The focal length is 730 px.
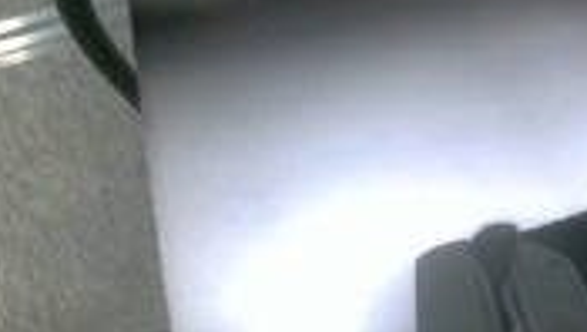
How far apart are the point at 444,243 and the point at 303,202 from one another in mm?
27

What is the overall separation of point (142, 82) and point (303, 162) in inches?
1.83

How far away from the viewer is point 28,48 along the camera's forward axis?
3.997ft

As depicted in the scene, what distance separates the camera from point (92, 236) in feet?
3.278

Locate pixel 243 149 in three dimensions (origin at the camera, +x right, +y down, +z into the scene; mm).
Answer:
(-9, -3, 138)

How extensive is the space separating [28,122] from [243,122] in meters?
1.045

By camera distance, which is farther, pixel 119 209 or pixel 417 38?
pixel 119 209

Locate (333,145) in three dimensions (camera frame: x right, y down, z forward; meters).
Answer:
(0.008, -0.003, 0.132)

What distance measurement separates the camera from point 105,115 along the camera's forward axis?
1.119 metres

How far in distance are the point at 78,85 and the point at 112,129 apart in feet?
0.348

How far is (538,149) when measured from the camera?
12.0 centimetres

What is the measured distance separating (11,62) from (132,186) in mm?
319

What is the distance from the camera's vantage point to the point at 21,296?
963 mm

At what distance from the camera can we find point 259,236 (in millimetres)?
126

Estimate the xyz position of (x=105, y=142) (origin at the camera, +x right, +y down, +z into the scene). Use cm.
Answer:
(-25.6, -2.8, 108.9)

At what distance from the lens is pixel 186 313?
0.395 ft

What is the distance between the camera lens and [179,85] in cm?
15.8

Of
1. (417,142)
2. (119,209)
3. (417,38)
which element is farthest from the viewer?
(119,209)

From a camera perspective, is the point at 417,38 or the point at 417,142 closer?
the point at 417,142

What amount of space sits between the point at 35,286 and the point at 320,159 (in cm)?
91.1

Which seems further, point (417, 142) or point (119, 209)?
point (119, 209)

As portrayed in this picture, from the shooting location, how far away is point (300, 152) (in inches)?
5.23

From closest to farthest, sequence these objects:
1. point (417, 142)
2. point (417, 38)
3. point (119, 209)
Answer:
1. point (417, 142)
2. point (417, 38)
3. point (119, 209)
